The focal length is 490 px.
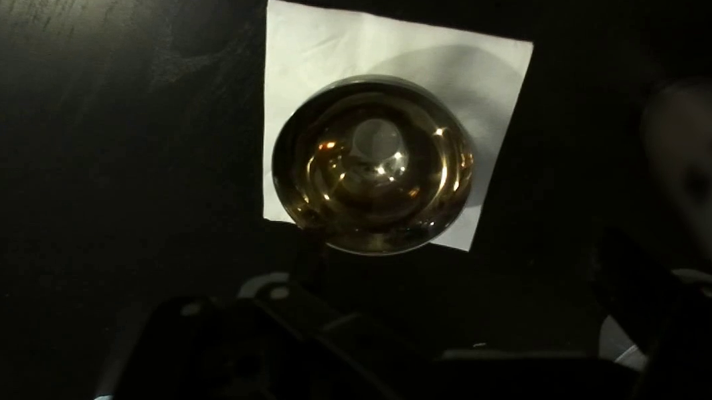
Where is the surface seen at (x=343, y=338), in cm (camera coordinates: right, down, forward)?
(-0.2, 2.6, 9.2)

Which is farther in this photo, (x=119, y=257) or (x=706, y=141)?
(x=119, y=257)

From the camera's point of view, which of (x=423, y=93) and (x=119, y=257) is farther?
(x=119, y=257)

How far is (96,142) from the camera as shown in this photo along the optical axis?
1.222ft

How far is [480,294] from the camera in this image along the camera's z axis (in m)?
0.419

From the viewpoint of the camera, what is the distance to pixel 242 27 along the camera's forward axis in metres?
0.314

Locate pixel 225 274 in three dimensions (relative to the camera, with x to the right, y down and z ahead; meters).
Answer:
(-0.115, 0.066, 0.435)

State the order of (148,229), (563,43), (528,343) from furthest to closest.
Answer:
(528,343) → (148,229) → (563,43)

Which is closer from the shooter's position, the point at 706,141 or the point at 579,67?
the point at 706,141

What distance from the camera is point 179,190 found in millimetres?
390

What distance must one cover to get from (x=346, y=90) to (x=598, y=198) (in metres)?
0.209

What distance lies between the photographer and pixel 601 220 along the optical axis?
0.368m

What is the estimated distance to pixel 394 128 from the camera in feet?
1.044

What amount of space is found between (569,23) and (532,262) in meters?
0.188

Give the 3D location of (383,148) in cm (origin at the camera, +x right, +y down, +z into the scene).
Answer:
(1.8, -3.5, 33.0)

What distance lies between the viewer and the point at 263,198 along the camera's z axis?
385mm

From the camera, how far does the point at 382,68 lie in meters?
0.317

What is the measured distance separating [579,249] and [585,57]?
155 mm

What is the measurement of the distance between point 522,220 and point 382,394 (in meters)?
0.321

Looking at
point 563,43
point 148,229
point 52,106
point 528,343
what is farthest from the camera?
point 528,343

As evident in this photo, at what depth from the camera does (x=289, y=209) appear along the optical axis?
312 mm

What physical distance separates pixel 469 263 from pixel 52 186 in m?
0.343

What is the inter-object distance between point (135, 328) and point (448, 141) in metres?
0.371
